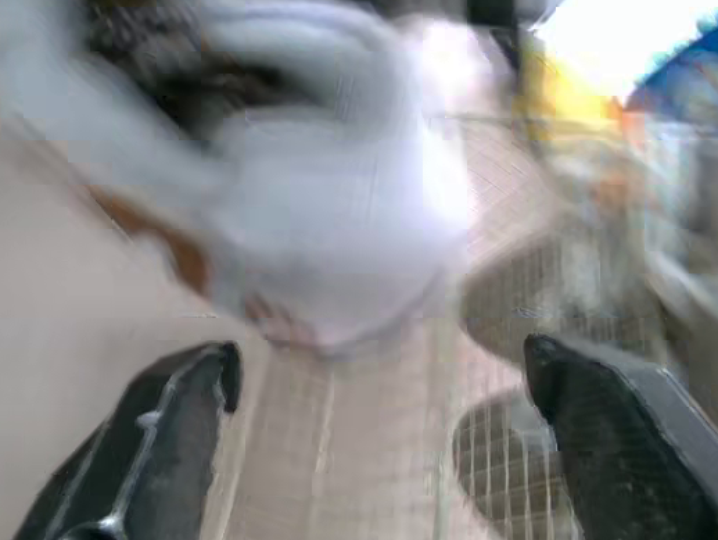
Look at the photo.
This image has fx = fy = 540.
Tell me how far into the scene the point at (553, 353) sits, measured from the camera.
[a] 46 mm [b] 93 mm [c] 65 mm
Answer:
b
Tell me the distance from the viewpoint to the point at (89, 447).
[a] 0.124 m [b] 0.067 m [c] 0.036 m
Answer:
b
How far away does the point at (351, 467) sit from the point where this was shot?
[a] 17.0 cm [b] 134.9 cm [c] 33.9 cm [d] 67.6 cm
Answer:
c
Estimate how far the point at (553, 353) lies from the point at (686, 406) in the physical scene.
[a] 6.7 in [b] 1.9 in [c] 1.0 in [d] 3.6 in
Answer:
c
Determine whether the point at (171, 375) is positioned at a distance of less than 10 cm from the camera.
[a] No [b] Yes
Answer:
b
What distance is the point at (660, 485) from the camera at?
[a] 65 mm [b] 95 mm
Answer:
a
